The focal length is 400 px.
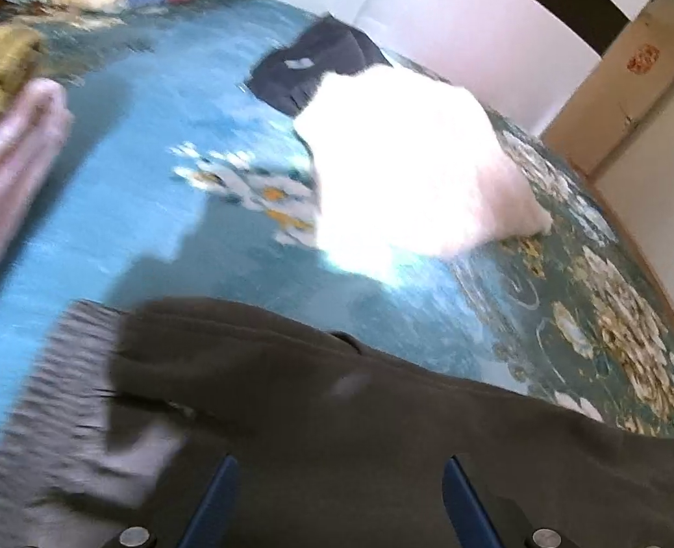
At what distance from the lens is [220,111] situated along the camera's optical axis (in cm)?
44.5

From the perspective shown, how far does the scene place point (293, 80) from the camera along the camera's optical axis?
49.5 centimetres

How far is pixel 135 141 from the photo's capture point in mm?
340

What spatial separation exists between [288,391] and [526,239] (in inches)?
20.10

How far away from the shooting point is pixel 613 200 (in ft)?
7.894

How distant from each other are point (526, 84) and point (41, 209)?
6.417 ft

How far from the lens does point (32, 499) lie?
92 mm

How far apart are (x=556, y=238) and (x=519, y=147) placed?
54.3cm

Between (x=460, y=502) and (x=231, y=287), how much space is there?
21.4 cm

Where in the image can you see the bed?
(173, 110)

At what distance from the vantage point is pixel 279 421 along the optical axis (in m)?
0.164

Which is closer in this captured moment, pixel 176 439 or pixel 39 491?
pixel 39 491

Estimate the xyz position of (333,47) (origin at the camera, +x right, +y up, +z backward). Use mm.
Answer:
(-5, 329, -505)

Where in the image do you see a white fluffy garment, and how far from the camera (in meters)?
(413, 167), 0.396 meters

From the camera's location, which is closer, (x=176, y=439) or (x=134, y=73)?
(x=176, y=439)

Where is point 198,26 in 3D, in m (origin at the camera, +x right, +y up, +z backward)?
(-0.281, 0.536, -0.685)

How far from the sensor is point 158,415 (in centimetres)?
13.7

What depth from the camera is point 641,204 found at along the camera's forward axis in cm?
214.5

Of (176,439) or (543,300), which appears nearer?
(176,439)

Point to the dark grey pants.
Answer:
(361, 454)
